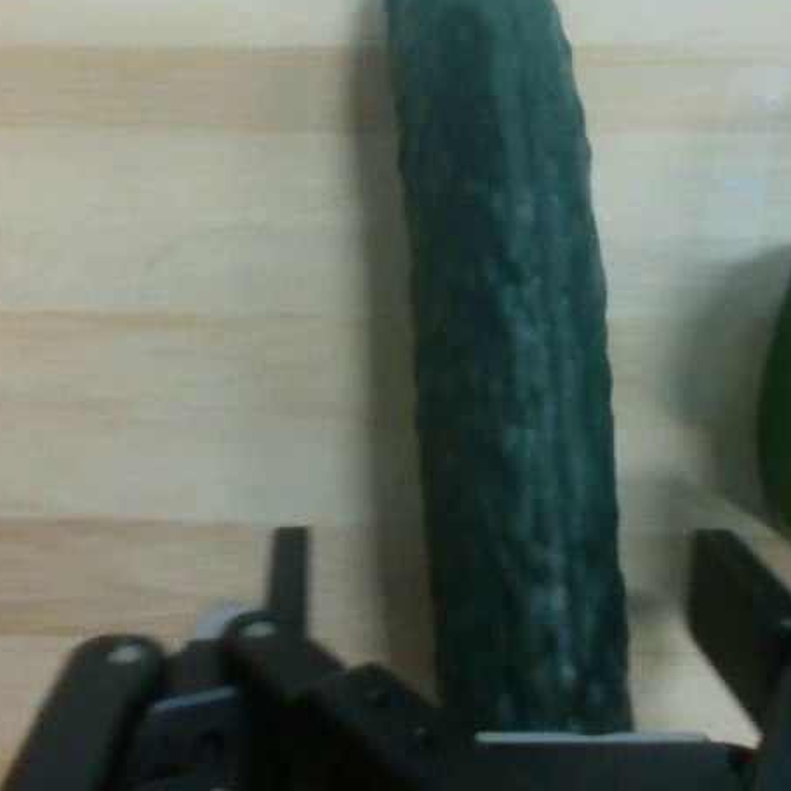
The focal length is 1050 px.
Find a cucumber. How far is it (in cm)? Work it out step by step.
Pixel: (515, 421)
Edge pixels: (417, 350), (606, 337)
Size in pixels = √((606 - 417)² + (350 - 337)²) = 189 px
Physical size ≈ 3.4 cm
Depth = focal length · physical size / size in pixels = 1050 · 3.4 / 189 = 18.9 cm
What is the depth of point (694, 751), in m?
0.105
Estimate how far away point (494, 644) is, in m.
0.173
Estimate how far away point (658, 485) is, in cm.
22.1
